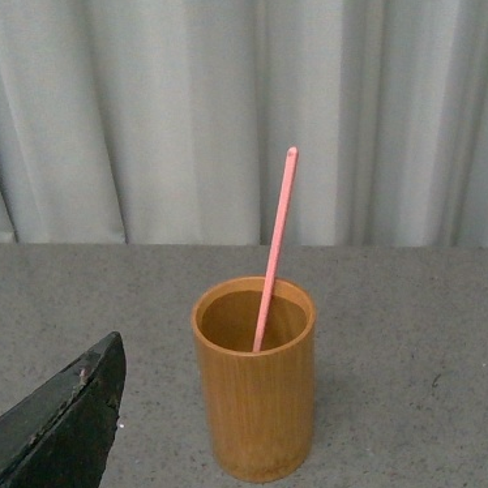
The cup sits on which side of the fingers, left or right? -> Left.
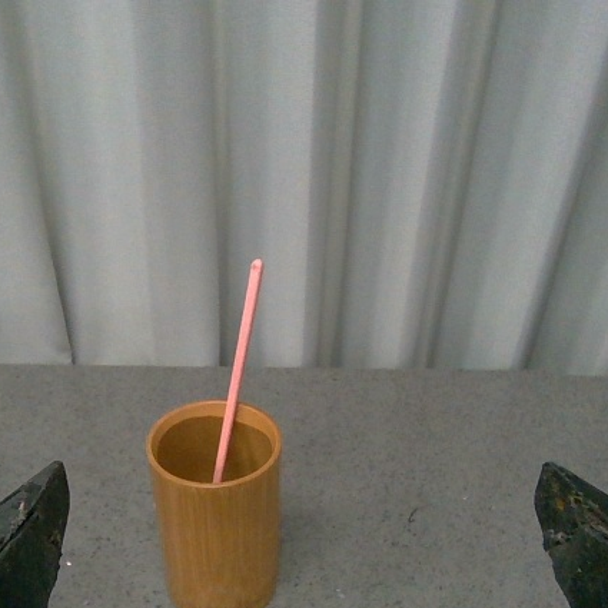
The cup at <221, 528> sits on which side of the fingers, left or right? -> Left.
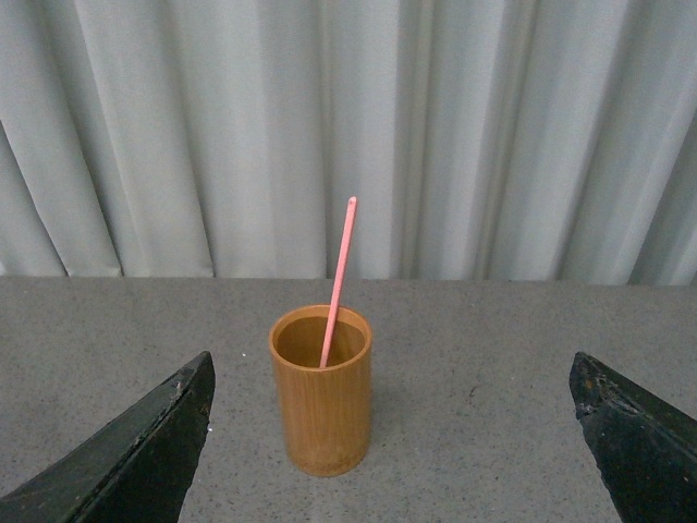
The cup sits on which side of the fingers, left or right? -> Left.
